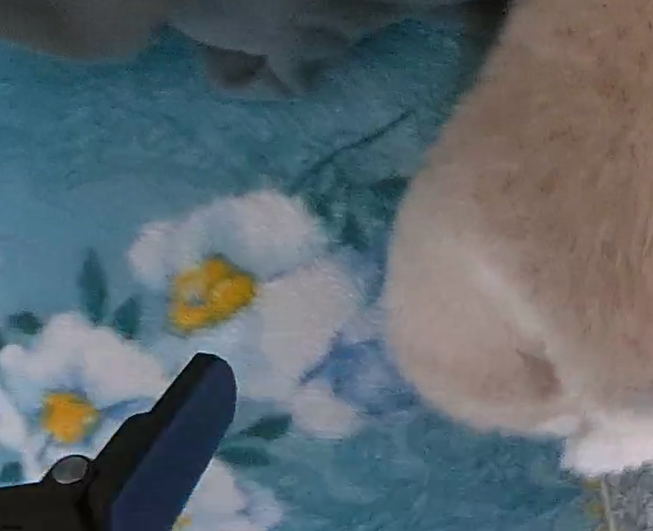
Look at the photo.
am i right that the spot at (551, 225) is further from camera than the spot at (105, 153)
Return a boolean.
false
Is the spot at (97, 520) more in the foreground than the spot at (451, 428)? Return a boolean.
true
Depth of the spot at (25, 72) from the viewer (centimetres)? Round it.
~14 centimeters
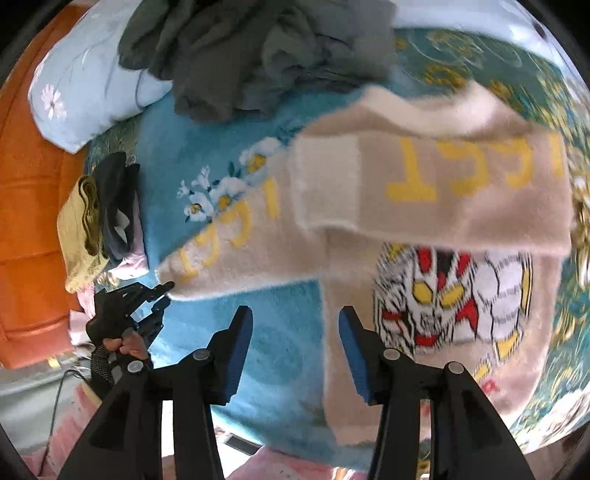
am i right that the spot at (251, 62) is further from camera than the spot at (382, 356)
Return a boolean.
true
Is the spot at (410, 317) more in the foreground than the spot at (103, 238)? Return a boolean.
true
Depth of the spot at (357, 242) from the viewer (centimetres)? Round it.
~22 centimeters
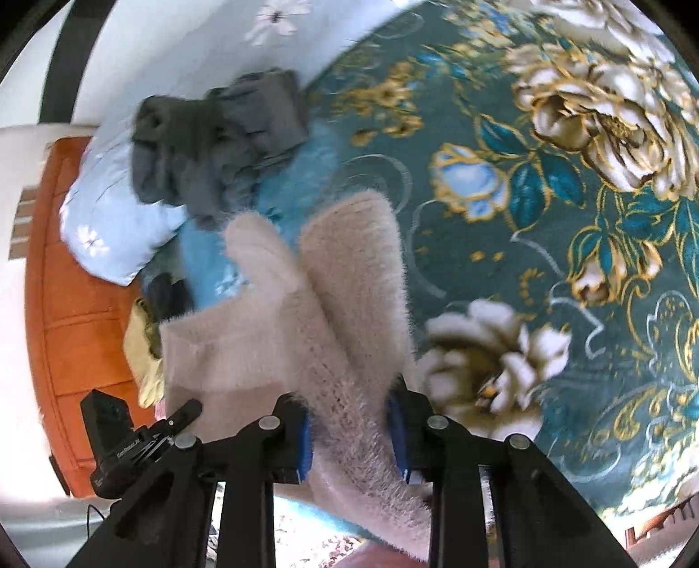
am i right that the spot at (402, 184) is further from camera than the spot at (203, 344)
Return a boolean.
true
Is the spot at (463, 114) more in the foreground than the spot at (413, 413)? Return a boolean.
false
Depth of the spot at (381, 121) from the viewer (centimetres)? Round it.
~29 centimeters
